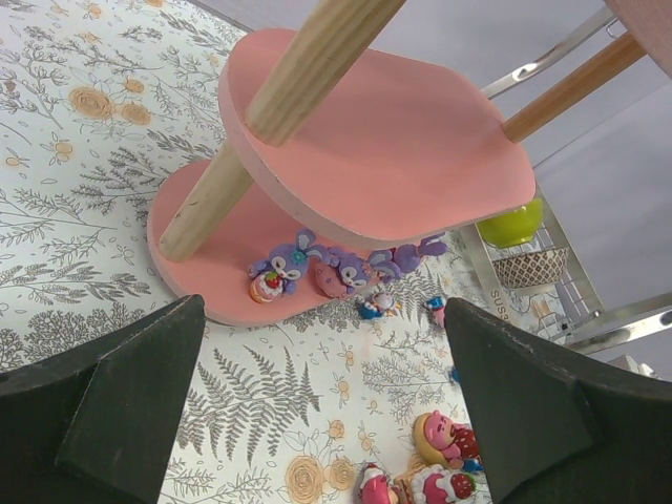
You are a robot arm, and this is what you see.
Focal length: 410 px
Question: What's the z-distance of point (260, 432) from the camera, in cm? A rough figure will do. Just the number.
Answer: 36

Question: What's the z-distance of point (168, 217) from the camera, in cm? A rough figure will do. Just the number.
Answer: 36

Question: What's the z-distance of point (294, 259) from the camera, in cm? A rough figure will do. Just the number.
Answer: 36

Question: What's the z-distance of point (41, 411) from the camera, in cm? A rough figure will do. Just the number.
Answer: 7

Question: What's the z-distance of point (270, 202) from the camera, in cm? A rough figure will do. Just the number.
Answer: 44

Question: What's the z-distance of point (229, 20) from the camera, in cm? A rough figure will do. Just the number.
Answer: 60

